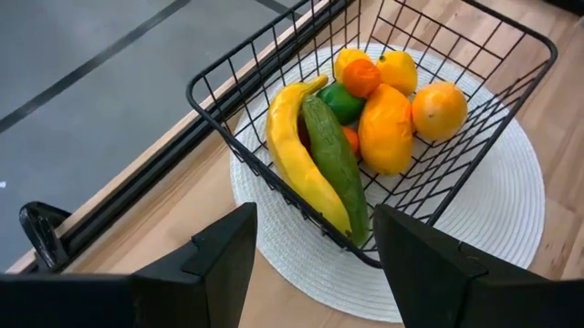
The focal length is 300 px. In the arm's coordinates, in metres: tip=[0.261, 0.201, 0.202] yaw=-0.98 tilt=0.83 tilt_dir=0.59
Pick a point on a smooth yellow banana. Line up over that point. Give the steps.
Smooth yellow banana: at (297, 149)
Where the gripper would land: (306, 282)
Offset right in the image: about -0.008 m
Offset up in the image: about 0.122 m
Image right, in the arm's axes = (cos(yaw), sin(yaw)) = (cos(-0.98), sin(-0.98)) = (0.557, -0.830)
Image up, in the arm's axes = (-sin(yaw), cos(yaw)) = (0.830, 0.557)
Move = offset right * image right + offset up * image up = -0.008 * (0.557, -0.830) + 0.122 * (0.830, 0.557) = (0.097, 0.075) m
New position = tip + move = (0.261, 0.201) + (0.097, 0.075) = (0.358, 0.276) m
Length of the move = sqrt(0.097^2 + 0.075^2) = 0.123 m
Lined up before the move (within 0.02 m)? 0.123 >= 0.02, so no
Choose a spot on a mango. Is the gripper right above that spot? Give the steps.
Mango: at (386, 128)
Where the gripper would land: (306, 282)
Offset right in the image: about 0.089 m
Offset up in the image: about 0.153 m
Image right, in the arm's axes = (cos(yaw), sin(yaw)) = (cos(-0.98), sin(-0.98)) = (0.557, -0.830)
Image up, in the arm's axes = (-sin(yaw), cos(yaw)) = (0.830, 0.557)
Move = offset right * image right + offset up * image up = 0.089 * (0.557, -0.830) + 0.153 * (0.830, 0.557) = (0.177, 0.011) m
New position = tip + move = (0.261, 0.201) + (0.177, 0.011) = (0.438, 0.212) m
Length of the move = sqrt(0.177^2 + 0.011^2) = 0.177 m
Lined up (within 0.02 m)? 0.177 >= 0.02, so no
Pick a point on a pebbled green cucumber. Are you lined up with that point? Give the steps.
Pebbled green cucumber: at (338, 164)
Where the gripper would land: (306, 282)
Offset right in the image: about 0.033 m
Offset up in the image: about 0.108 m
Image right, in the arm's axes = (cos(yaw), sin(yaw)) = (cos(-0.98), sin(-0.98)) = (0.557, -0.830)
Image up, in the arm's axes = (-sin(yaw), cos(yaw)) = (0.830, 0.557)
Move = offset right * image right + offset up * image up = 0.033 * (0.557, -0.830) + 0.108 * (0.830, 0.557) = (0.108, 0.033) m
New position = tip + move = (0.261, 0.201) + (0.108, 0.033) = (0.369, 0.234) m
Length of the move = sqrt(0.108^2 + 0.033^2) = 0.113 m
Lined up (within 0.02 m)? 0.113 >= 0.02, so no
